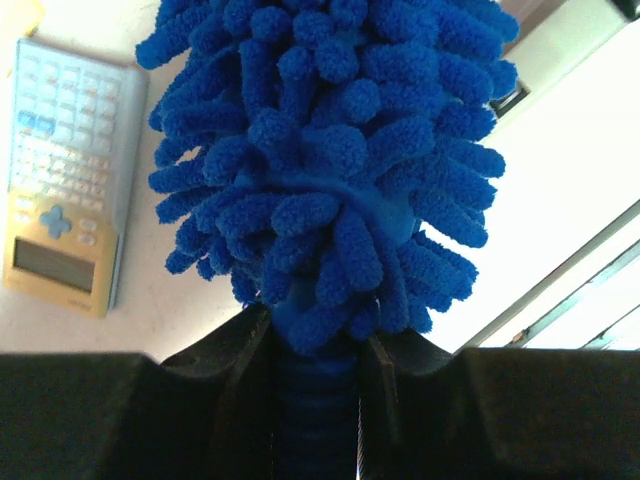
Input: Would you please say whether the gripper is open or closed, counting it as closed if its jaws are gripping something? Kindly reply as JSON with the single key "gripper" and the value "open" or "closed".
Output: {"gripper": "closed"}
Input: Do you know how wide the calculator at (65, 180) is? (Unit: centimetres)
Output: 7.9 centimetres
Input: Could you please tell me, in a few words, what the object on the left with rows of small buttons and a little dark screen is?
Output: A calculator
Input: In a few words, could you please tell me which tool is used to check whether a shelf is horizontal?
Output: A spirit level
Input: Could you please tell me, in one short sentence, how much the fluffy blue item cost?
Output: I'm afraid the photo can't show what it cost.
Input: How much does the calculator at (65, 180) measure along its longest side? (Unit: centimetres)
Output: 15.9 centimetres end to end.
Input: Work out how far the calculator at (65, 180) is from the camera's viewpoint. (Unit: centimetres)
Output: The calculator at (65, 180) sits about 23.9 centimetres away.
